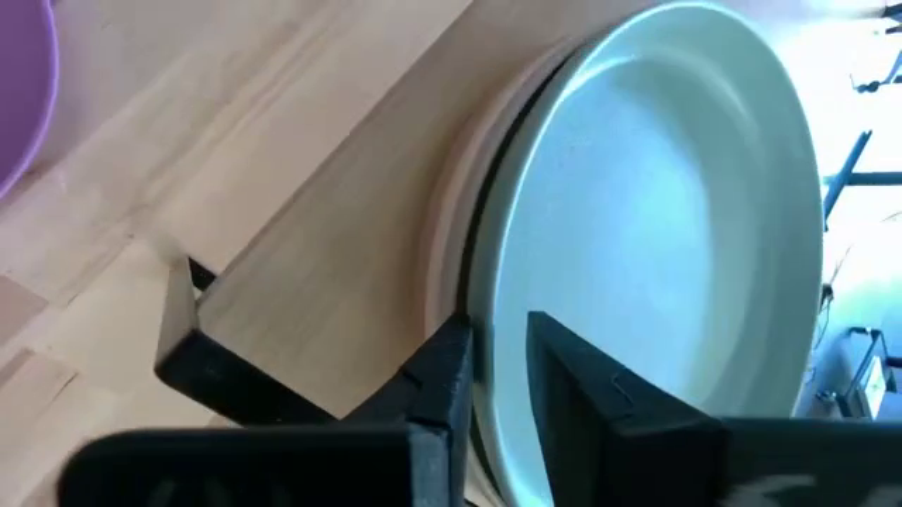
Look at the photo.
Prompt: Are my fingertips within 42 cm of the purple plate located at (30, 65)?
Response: Yes.

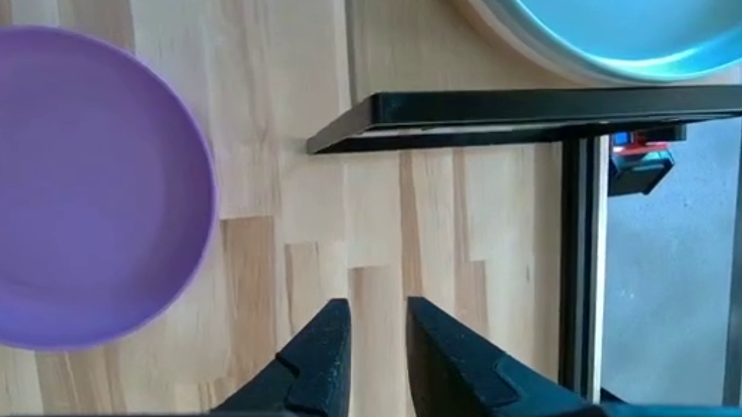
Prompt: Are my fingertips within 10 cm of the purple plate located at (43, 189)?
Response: No.

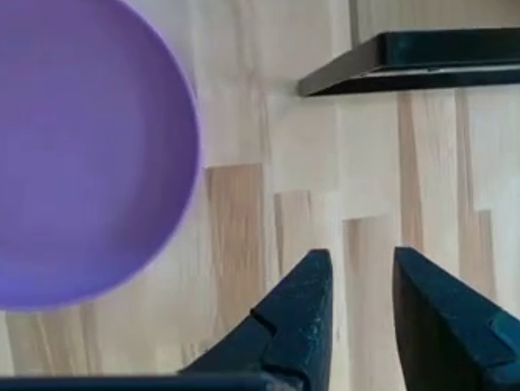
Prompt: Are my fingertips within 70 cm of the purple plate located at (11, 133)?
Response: Yes.

